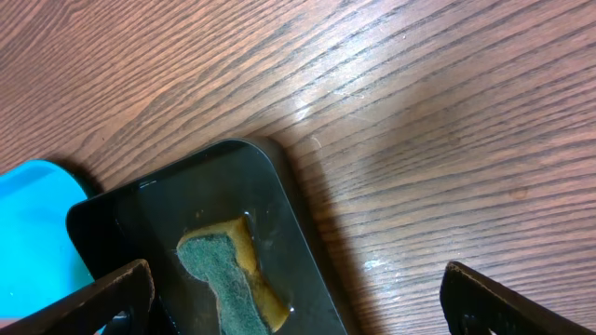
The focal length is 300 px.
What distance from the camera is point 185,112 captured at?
0.227 meters

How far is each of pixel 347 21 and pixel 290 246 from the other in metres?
0.158

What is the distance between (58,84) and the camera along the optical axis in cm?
25.4

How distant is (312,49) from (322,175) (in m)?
0.083

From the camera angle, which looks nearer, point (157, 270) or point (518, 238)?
point (518, 238)

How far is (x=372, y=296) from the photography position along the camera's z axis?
0.742 ft

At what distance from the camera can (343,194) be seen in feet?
0.690

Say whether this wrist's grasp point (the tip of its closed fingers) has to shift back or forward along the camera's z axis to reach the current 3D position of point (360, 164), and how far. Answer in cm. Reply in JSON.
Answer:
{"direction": "forward", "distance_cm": 10.7}

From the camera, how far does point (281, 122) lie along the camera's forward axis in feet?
0.685

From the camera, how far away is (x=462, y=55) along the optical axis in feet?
0.553

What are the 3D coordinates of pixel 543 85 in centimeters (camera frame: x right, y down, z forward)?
(13.4, -4.4, 16.2)

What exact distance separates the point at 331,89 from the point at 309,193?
7.3cm

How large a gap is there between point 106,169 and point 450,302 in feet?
0.914

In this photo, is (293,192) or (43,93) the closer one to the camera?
(293,192)

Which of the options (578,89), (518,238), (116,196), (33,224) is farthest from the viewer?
(33,224)

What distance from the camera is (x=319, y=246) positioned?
0.212m

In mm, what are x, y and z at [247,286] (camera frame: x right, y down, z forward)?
(-35, 88, 220)

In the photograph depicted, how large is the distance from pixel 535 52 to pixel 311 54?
0.122m

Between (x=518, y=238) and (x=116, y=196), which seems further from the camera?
(x=116, y=196)

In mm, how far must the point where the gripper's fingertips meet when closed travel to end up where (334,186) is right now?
121

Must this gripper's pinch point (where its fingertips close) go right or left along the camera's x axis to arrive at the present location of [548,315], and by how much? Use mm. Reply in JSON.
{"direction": "right", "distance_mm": 52}

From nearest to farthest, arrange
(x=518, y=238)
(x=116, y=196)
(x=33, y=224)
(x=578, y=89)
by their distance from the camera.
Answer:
(x=578, y=89) < (x=518, y=238) < (x=116, y=196) < (x=33, y=224)

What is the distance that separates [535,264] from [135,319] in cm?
22.3

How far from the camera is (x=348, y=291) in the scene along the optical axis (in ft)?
0.757

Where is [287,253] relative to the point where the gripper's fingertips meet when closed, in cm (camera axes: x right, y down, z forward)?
(-0.6, 3.2, 13.6)

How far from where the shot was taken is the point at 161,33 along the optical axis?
215 mm

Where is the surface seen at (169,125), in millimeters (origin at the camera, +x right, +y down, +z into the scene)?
(-97, -32, 234)
